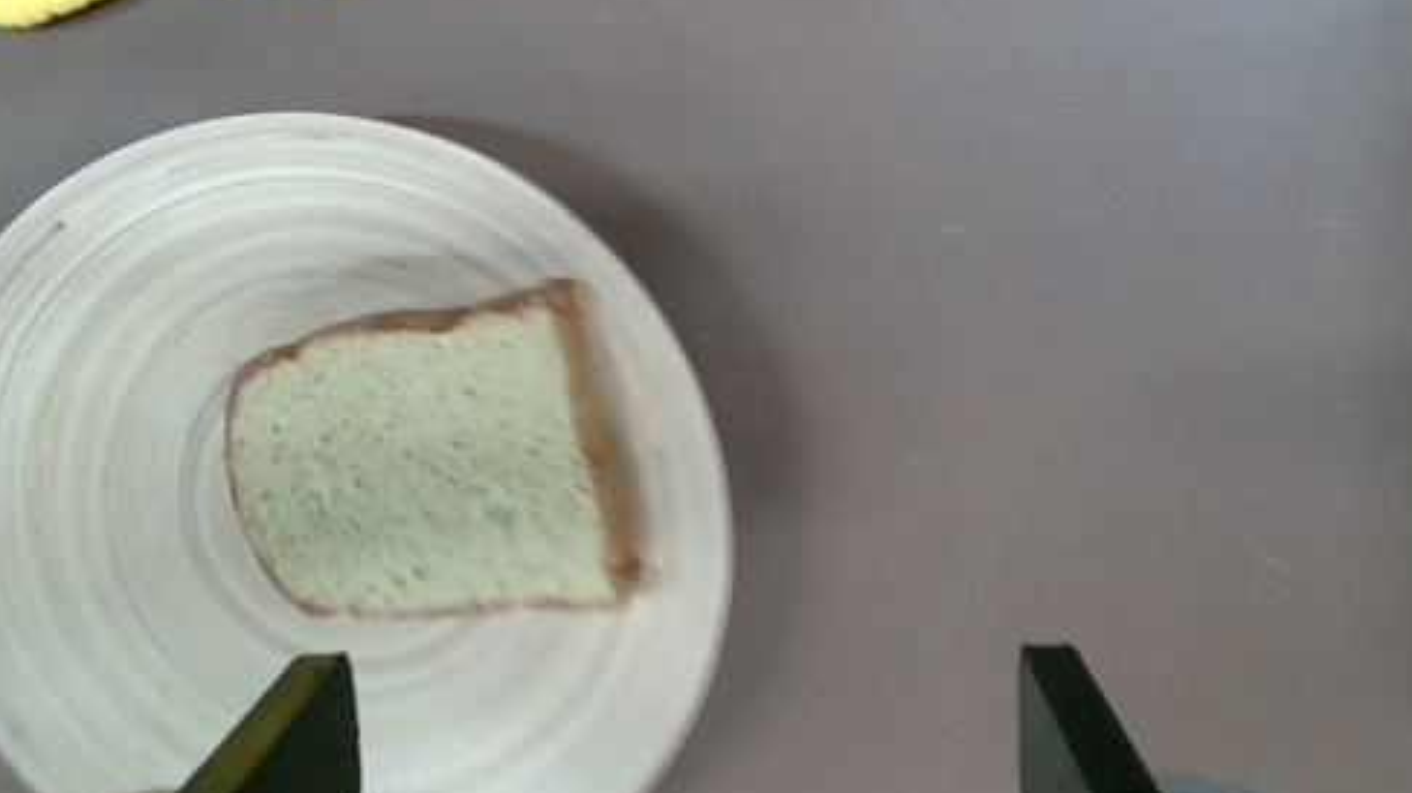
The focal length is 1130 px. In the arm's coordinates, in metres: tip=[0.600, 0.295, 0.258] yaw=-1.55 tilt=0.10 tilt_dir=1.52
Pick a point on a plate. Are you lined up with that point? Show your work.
Plate: at (111, 625)
Spot straight below the gripper: (797, 347)
Gap right in the picture ~ -0.262 m
Gap up in the picture ~ -0.105 m
Picture right, in the arm's axes = (cos(yaw), sin(yaw)) = (cos(-1.55), sin(-1.55)) = (0.021, -1.000)
Picture up, in the arm's axes = (-sin(yaw), cos(yaw)) = (1.000, 0.021)
Move = gap right * picture right + gap up * picture up = -0.262 * (0.021, -1.000) + (-0.105) * (1.000, 0.021) = (-0.111, 0.260) m
Target = tip + move = (0.600, 0.295) + (-0.111, 0.260) = (0.489, 0.555) m
Length of the move = sqrt((-0.111)**2 + 0.260**2) = 0.283 m
Lined up (within 0.02 m)? 0.283 >= 0.02, so no
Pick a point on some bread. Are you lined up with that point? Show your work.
Bread: at (422, 466)
Spot straight below the gripper: (797, 347)
Gap right in the picture ~ -0.131 m
Gap up in the picture ~ -0.036 m
Picture right, in the arm's axes = (cos(yaw), sin(yaw)) = (cos(-1.55), sin(-1.55)) = (0.021, -1.000)
Picture up, in the arm's axes = (-sin(yaw), cos(yaw)) = (1.000, 0.021)
Move = gap right * picture right + gap up * picture up = -0.131 * (0.021, -1.000) + (-0.036) * (1.000, 0.021) = (-0.039, 0.130) m
Target = tip + move = (0.600, 0.295) + (-0.039, 0.130) = (0.561, 0.425) m
Length of the move = sqrt((-0.039)**2 + 0.130**2) = 0.136 m
Lined up (within 0.02 m)? 0.136 >= 0.02, so no
